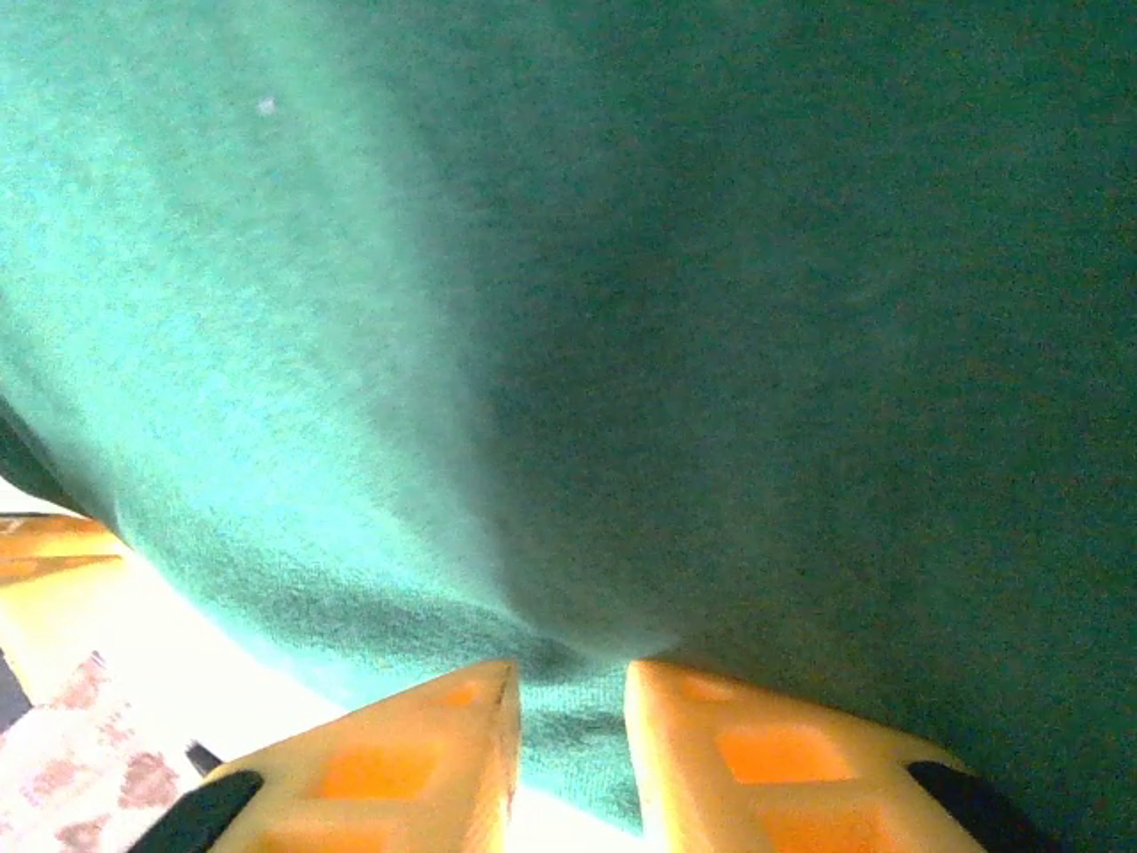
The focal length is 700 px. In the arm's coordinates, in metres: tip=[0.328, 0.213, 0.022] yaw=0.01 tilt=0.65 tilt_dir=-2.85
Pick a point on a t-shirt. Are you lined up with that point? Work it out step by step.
T-shirt: pixel (711, 320)
Spot straight below the gripper: (582, 690)
Gap right in the image ≈ 0.008 m
Gap up in the image ≈ 0.053 m
Image right, in the arm's axes = (cos(yaw), sin(yaw)) = (cos(0.01), sin(0.01)) = (1.000, 0.010)
Image up, in the arm's axes = (-sin(yaw), cos(yaw)) = (-0.010, 1.000)
Move = gap right × image right + gap up × image up = 0.008 × (1.000, 0.010) + 0.053 × (-0.010, 1.000) = (0.007, 0.053) m
New position = tip + move = (0.328, 0.213) + (0.007, 0.053) = (0.335, 0.266) m
Length of the move = √(0.007² + 0.053²) = 0.053 m
Lined up (within 0.02 m)? 0.053 ≥ 0.02, so no
